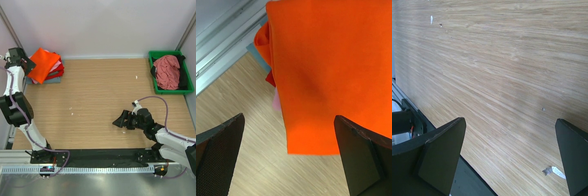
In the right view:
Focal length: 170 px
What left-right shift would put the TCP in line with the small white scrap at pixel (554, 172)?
Right 4.4 centimeters.

